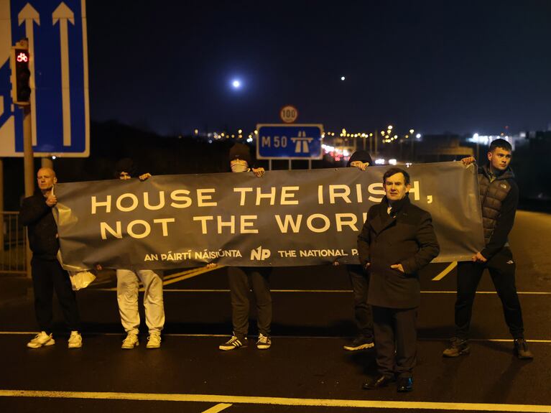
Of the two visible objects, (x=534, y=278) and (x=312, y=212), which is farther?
(x=534, y=278)

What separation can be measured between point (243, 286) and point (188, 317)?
1939 mm

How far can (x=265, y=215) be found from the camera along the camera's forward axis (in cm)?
783

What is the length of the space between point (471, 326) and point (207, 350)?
316 centimetres

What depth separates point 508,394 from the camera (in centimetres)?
600

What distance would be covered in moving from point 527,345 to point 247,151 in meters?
3.54

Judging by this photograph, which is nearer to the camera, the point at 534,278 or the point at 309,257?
the point at 309,257

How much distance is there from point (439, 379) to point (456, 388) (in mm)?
272

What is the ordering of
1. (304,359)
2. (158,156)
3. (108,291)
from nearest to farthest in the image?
(304,359)
(108,291)
(158,156)

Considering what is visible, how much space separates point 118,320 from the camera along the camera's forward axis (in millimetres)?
9292

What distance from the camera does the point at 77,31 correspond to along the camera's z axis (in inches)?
529

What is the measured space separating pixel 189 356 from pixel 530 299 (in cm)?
558

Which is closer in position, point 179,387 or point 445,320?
point 179,387

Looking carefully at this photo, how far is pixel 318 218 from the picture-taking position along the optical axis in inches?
305

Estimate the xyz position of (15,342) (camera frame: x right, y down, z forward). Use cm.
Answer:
(-290, 152, 818)

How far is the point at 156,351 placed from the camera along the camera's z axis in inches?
297

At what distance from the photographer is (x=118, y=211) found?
7970 millimetres

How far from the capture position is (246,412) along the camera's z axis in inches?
222

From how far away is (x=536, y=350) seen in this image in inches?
291

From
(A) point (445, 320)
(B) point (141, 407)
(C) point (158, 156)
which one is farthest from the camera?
(C) point (158, 156)

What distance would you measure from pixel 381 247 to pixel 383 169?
5.39ft

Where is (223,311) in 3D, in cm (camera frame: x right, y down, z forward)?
(-70, 141, 984)

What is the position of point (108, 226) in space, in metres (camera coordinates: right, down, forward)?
(-1.82, 0.22, 7.96)
